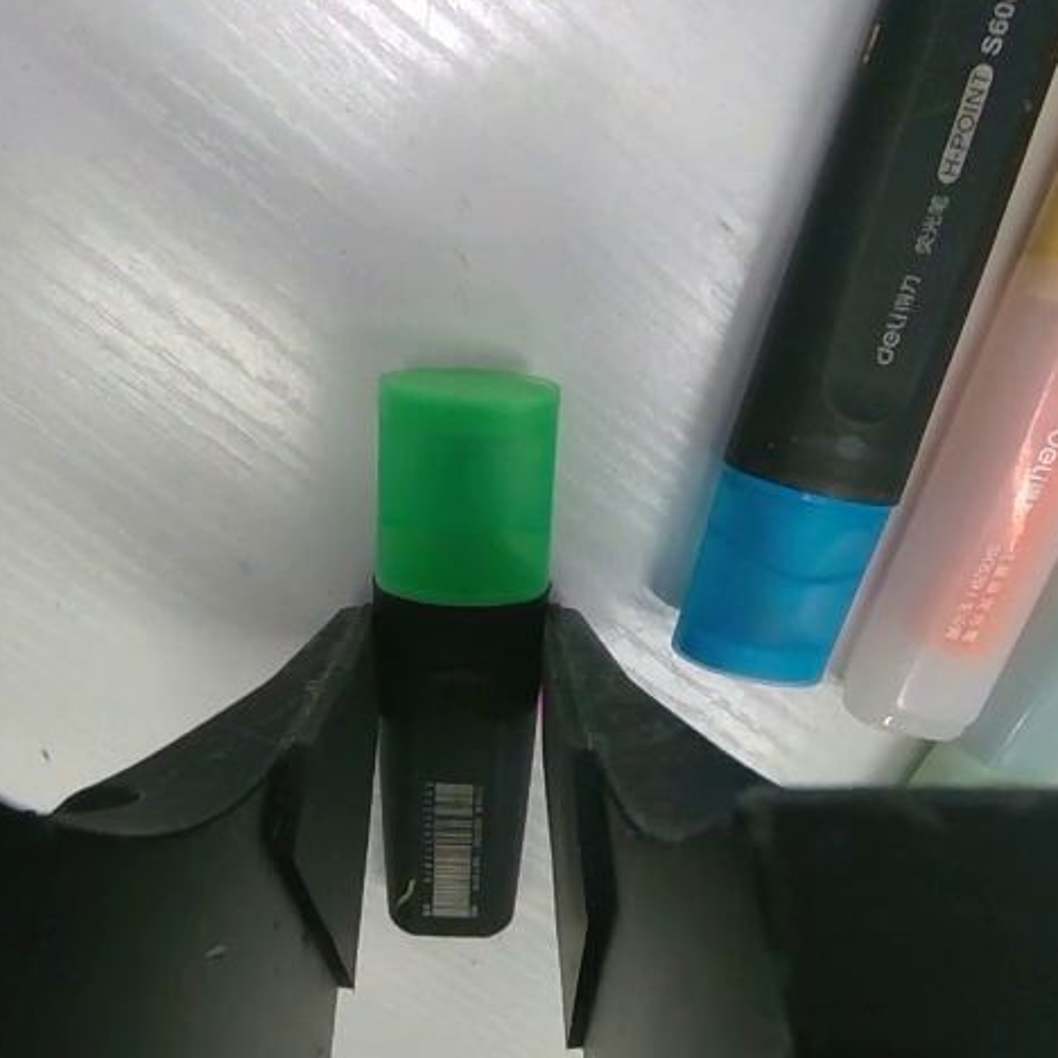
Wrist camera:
- need width of the bright green cap at pixel (469, 435)
I need it in centimeters.
= 2.5
- What's the camera depth reading for the bright green cap at pixel (469, 435)? I need it in centimeters.
= 11.9
